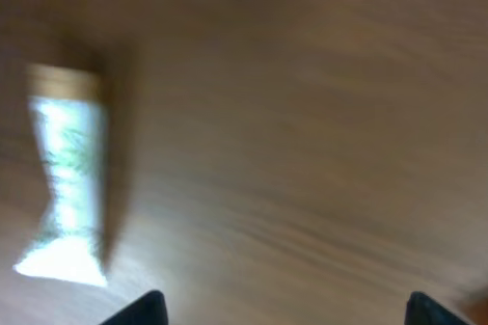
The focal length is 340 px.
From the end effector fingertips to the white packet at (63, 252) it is 30.7 cm.
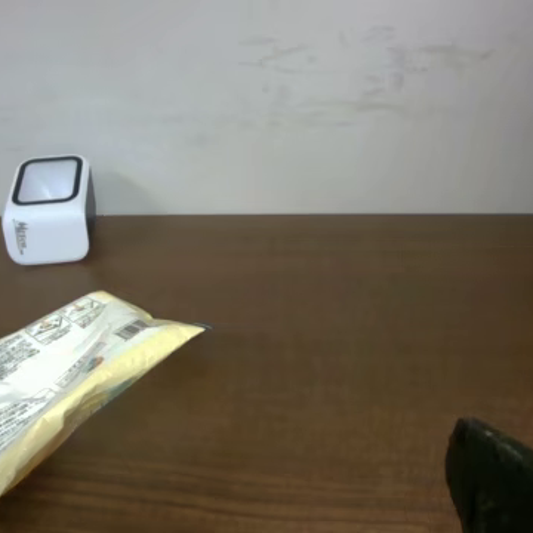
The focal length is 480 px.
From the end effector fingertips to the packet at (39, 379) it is 27.7 cm.
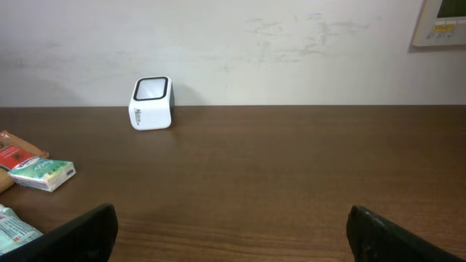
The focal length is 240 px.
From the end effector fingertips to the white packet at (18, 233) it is 31.3 cm.
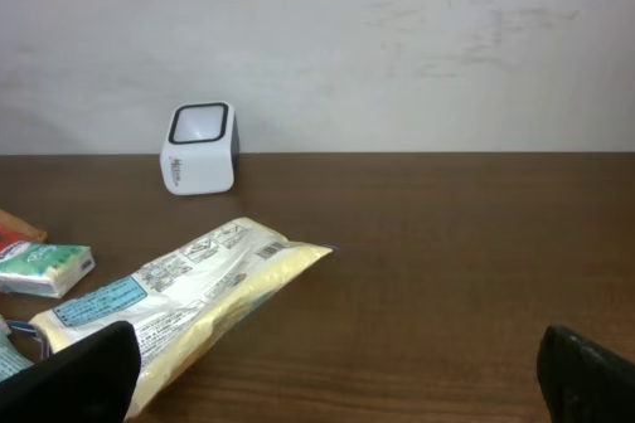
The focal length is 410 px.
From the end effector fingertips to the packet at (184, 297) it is 27.5 cm.
